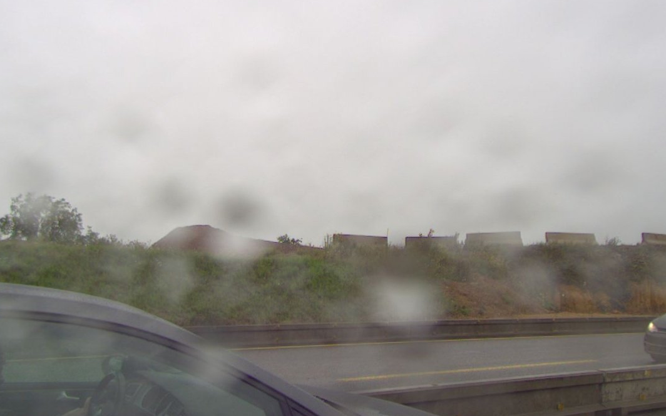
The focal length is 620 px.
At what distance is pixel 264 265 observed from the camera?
2338 centimetres

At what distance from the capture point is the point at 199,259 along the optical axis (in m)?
22.4

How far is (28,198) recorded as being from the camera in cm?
6145

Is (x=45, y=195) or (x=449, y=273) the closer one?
(x=449, y=273)

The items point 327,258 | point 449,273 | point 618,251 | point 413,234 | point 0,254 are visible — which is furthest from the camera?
point 618,251

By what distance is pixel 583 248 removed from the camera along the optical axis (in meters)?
37.5

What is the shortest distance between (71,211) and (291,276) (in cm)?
4936

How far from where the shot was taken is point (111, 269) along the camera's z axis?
19.6 m

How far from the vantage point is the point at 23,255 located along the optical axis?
18679 mm

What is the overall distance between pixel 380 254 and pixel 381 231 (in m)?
7.11

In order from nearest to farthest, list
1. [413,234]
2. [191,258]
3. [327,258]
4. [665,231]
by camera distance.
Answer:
[191,258], [327,258], [413,234], [665,231]

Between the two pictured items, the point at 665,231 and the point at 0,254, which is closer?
the point at 0,254

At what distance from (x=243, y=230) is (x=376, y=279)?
1716 centimetres

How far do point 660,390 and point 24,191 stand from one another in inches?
2598

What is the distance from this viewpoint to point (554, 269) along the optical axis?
3535cm

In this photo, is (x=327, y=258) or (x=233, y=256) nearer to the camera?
(x=233, y=256)

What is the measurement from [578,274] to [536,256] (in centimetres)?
237

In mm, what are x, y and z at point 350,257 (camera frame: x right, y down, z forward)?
(690, 2060, 26454)

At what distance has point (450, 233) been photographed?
34.8m

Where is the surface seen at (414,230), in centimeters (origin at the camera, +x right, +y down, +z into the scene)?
(402, 113, 3169)

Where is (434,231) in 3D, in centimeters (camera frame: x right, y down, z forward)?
(579, 137, 3659)

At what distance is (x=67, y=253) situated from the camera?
64.2 ft

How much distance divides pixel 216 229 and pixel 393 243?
12.9 m
